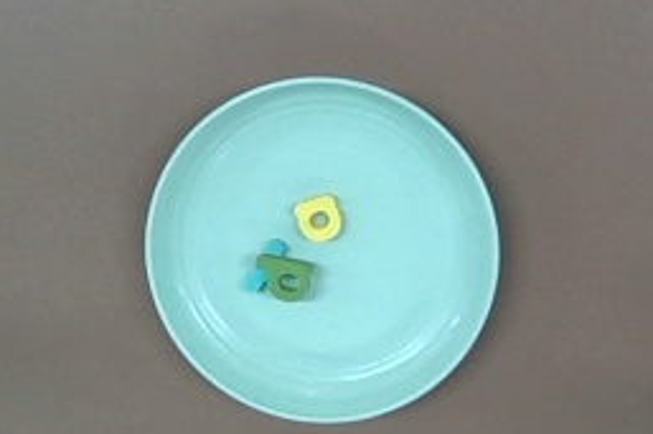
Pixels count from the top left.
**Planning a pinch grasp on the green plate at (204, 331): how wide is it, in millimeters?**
~201 millimeters.

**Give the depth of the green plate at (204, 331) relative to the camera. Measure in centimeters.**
~57.6 centimeters.

